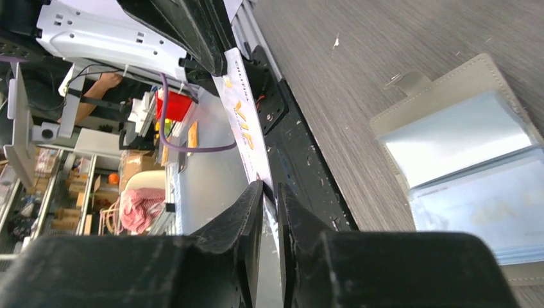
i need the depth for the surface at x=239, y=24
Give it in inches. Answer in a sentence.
The camera is separated from the surface at x=239, y=24 by 26.6 in.

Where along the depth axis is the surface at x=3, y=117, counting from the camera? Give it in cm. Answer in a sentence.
In camera coordinates, the surface at x=3, y=117 has a depth of 53.1 cm.

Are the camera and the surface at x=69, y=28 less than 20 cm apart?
no

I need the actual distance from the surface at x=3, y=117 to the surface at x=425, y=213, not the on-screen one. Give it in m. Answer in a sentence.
The vector from the surface at x=3, y=117 to the surface at x=425, y=213 has a length of 0.725 m.

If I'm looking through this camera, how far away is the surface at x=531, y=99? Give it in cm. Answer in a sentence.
The distance from the camera to the surface at x=531, y=99 is 19.8 cm.

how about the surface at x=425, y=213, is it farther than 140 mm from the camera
yes

